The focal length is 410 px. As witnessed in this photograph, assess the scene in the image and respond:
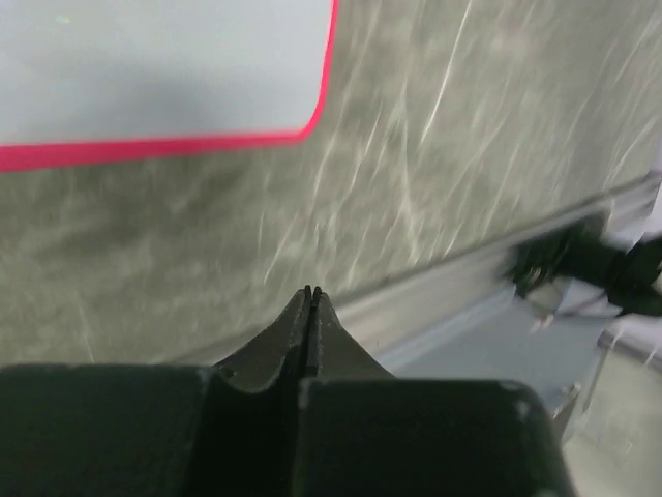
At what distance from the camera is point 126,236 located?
0.678 feet

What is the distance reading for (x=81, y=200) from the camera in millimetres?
189

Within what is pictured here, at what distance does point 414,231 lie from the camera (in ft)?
1.108

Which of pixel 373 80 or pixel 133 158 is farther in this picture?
pixel 373 80

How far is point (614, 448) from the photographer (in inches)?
33.59

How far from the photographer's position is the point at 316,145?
25.5 cm

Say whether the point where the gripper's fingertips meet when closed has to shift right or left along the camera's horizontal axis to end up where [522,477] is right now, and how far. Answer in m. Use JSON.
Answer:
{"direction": "right", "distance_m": 0.021}

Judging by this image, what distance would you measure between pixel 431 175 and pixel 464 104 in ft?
0.204

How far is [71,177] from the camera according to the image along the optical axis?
0.604ft

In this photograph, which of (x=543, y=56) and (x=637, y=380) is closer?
(x=543, y=56)

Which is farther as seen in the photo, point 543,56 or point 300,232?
point 543,56

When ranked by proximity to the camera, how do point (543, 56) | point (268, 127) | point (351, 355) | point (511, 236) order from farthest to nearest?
point (511, 236) → point (543, 56) → point (268, 127) → point (351, 355)

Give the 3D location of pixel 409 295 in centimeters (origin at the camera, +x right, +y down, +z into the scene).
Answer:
(7.1, 4.0, 36.2)

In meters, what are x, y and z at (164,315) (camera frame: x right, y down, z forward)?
(-0.095, 0.037, 0.233)

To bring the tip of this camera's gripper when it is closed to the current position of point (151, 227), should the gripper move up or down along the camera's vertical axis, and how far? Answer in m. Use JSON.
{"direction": "up", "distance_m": 0.030}

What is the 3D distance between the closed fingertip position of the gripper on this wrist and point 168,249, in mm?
112

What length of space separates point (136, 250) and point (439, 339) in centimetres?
31.0

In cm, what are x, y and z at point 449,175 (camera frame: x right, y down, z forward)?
(10.1, -6.4, 34.1)

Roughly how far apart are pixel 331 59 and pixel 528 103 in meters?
0.226

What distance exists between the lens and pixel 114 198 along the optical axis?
0.197 metres

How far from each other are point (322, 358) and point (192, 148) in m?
0.163

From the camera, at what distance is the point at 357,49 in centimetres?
24.9

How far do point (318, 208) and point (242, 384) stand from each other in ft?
0.690

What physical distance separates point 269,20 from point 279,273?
149 mm

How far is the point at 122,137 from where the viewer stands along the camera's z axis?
19.1 centimetres

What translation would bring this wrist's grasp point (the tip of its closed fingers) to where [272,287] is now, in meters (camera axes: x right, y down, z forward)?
(-0.032, 0.007, 0.123)

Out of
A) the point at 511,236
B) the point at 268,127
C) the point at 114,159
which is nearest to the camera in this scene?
the point at 114,159
